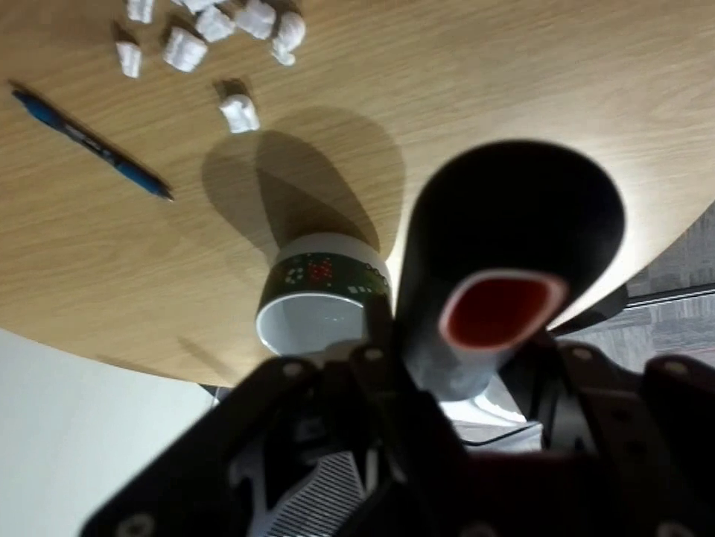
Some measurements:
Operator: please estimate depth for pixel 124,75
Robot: The range from the camera to pixel 124,75 is 40.0 cm.
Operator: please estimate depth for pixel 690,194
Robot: The range from the camera to pixel 690,194 is 43.9 cm.
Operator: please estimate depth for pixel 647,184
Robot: The range from the camera to pixel 647,184 is 43.5 cm.
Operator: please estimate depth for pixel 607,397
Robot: The range from the camera to pixel 607,397 is 10.5 cm.
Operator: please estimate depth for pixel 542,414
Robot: The range from the camera to pixel 542,414 is 13.3 cm.
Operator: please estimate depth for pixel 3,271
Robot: The range from the camera to pixel 3,271 is 60.2 cm.
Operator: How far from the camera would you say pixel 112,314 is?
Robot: The distance from the camera to pixel 112,314 is 65.1 cm.
